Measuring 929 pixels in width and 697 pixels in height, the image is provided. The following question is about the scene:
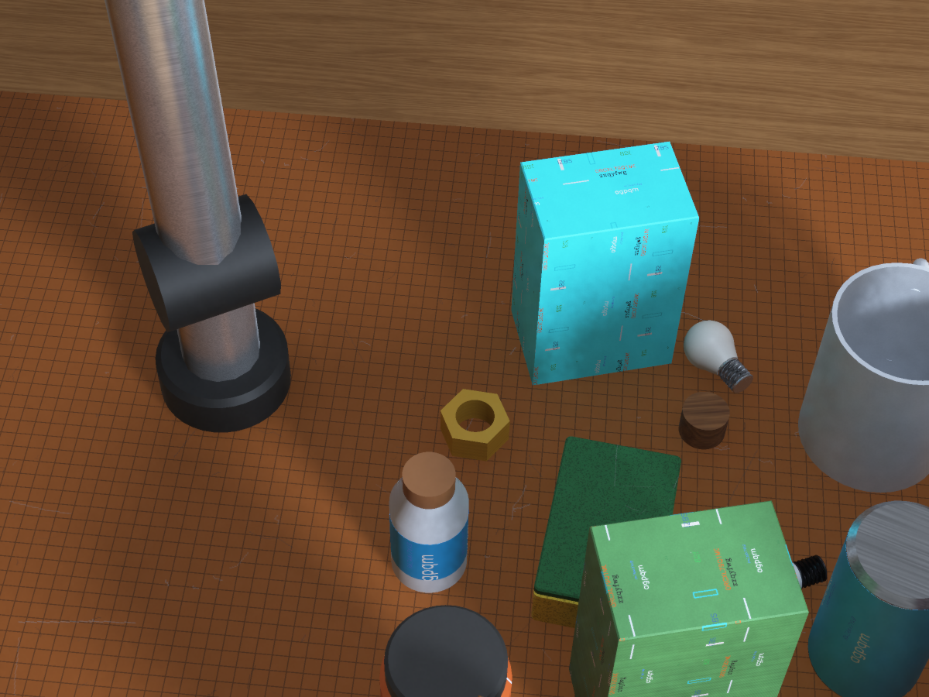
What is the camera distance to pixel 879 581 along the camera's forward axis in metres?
0.870

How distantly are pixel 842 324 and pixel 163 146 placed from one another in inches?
16.97

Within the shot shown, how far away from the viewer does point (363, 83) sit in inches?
91.13

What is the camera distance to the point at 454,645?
2.687ft

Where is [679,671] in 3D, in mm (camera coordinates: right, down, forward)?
(108, 163, 844)

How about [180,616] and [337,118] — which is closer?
[180,616]

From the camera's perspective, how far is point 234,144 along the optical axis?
122.1 cm

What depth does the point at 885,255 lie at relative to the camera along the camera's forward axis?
116.6cm

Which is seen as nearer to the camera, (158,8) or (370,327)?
(158,8)

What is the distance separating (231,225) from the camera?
956 mm

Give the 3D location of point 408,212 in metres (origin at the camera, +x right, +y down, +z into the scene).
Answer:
(-0.040, -0.096, 1.183)

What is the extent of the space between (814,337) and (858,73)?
1.315 metres

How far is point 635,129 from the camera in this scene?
2268mm

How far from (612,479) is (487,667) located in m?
0.221

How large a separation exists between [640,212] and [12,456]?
42.1cm

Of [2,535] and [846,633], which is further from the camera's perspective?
[2,535]

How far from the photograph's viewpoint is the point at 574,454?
1.015 metres
